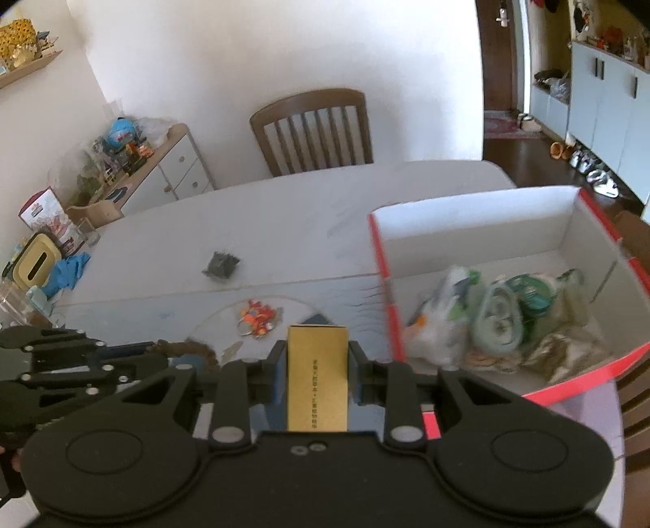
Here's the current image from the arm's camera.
From the viewpoint of this photo, point (493, 302) is 10.6 inches away.
The depth of point (166, 75) is 37.2 inches.
By my estimate, point (404, 413) is 2.6 inches from the camera.
Checking point (373, 398) against point (568, 371), the farther from the camera turns out to be point (568, 371).
Along the camera's viewing axis, point (534, 169) is 65.0 inches out.
Looking through the camera, point (401, 297) is about 14.0 inches away.
